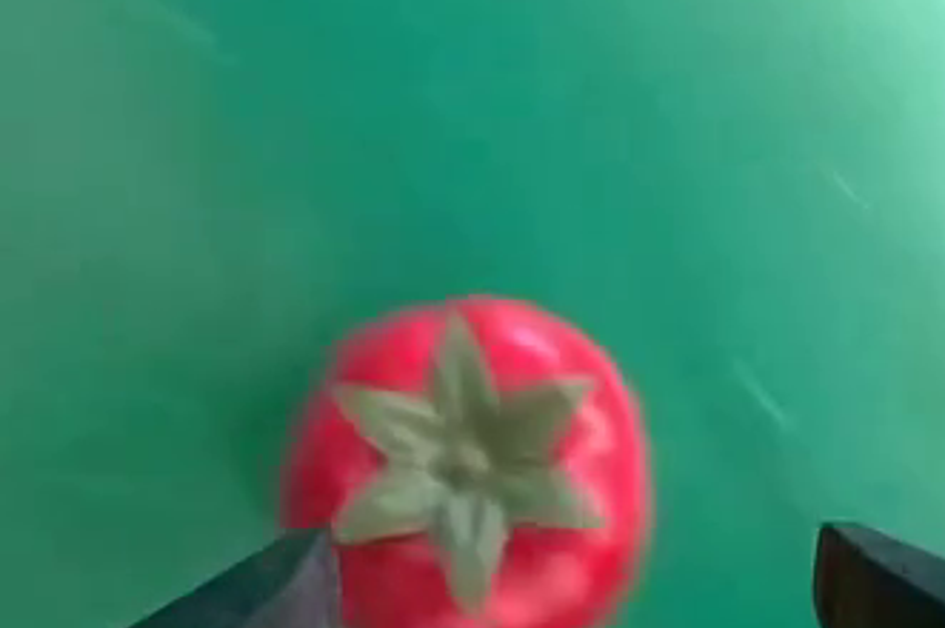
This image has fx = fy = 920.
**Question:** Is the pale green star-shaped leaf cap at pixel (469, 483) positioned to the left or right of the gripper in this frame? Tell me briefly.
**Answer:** The pale green star-shaped leaf cap at pixel (469, 483)? left.

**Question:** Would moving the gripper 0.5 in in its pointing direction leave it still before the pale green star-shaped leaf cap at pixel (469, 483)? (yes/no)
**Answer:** Yes

